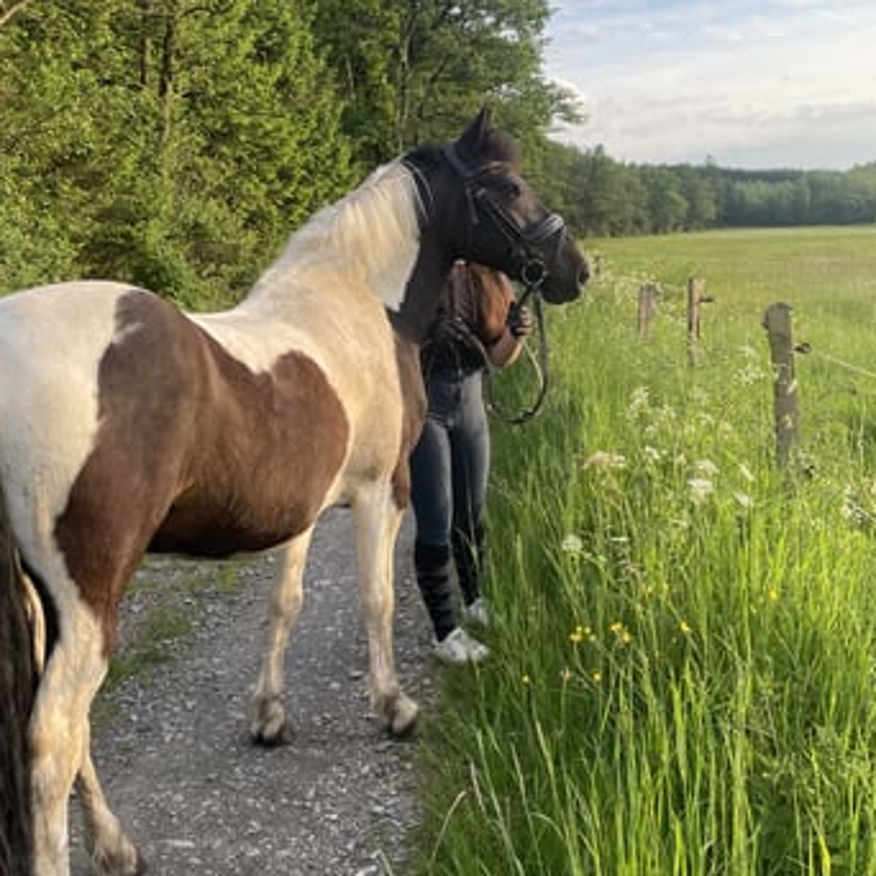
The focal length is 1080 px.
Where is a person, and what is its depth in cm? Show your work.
Position in the image: (457, 452)
Opposite edges: (446, 662), (472, 267)
Apparent span = sqrt((472 - 446)^2 + (662 - 267)^2) = 396 px
Physical span ≈ 137.7 cm
Distance = focal length * physical span / apparent span = 1080 * 137.7 / 396 = 375.5 cm
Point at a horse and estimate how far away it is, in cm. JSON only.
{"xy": [167, 472], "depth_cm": 241.0}
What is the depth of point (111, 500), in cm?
231.9
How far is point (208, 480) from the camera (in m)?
2.541
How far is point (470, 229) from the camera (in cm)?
332.9
